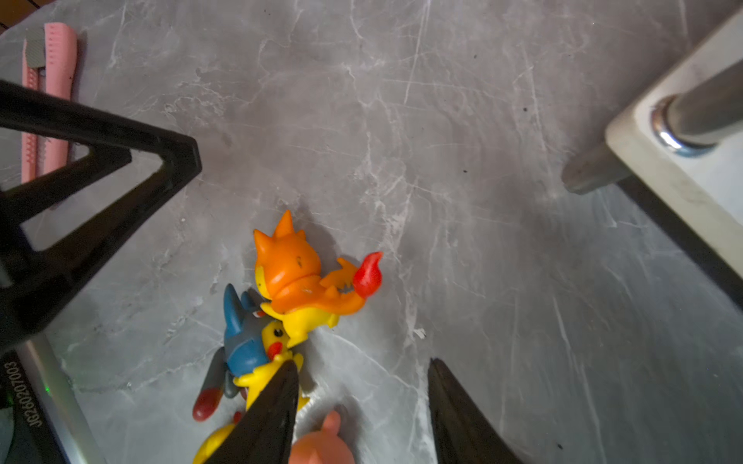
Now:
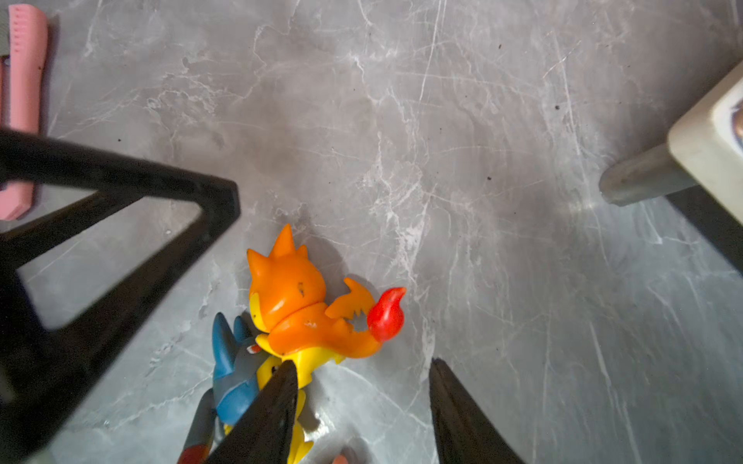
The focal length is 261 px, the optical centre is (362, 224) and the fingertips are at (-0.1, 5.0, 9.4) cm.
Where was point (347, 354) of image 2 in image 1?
[336, 310]
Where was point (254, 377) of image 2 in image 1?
[259, 336]
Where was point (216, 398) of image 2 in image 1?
[226, 353]
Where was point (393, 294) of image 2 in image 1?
[373, 257]
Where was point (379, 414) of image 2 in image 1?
[367, 376]
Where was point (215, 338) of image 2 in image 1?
[226, 303]
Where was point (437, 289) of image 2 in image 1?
[419, 268]
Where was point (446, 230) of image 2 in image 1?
[427, 217]
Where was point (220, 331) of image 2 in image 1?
[230, 297]
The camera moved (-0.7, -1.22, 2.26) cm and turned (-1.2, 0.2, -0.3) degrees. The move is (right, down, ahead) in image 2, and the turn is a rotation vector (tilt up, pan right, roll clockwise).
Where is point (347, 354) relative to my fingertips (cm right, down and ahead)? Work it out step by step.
In image 1: (336, 310)
Lens distortion: small
Corrected for the turn = (336, 310) rotated by (1.2, -0.2, 0.3) degrees = (335, 304)
Shift in y = 304 - 354 = -50 px
Pixels from centre = 304 - 224 = 80 px
Depth = (focal length * move down - pixels from centre * move ahead) / shift = (261 * (-1.22) - 80 * 2.26) / (-50) = (-318.42 - 180.8) / (-50) = -499.22 / (-50) = 10.0 cm
Right of the camera ~ -0.6 cm
Down from the camera ~ 4.7 cm
Offset = (right, down, depth) - fingertips = (-0.6, 4.7, 10.0) - (-0.1, 5.0, 9.4) = (-0.5, -0.3, 0.6) cm
Between the fingers? maybe
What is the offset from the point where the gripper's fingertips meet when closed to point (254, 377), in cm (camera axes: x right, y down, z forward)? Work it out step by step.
In image 1: (259, 336)
Lens distortion: small
Corrected for the turn = (259, 336) rotated by (1.2, -0.2, 0.3) degrees = (258, 329)
Shift in y = 329 - 377 = -48 px
Pixels from centre = 329 - 224 = 105 px
Depth = (focal length * move down - pixels from centre * move ahead) / shift = (261 * (-1.22) - 105 * 2.26) / (-48) = (-318.42 - 237.3) / (-48) = -555.72 / (-48) = 11.6 cm
Right of the camera ~ -4.8 cm
Down from the camera ~ 6.4 cm
Offset = (right, down, depth) - fingertips = (-4.8, 6.4, 11.6) - (-0.1, 5.0, 9.4) = (-4.7, 1.4, 2.2) cm
Between the fingers? no
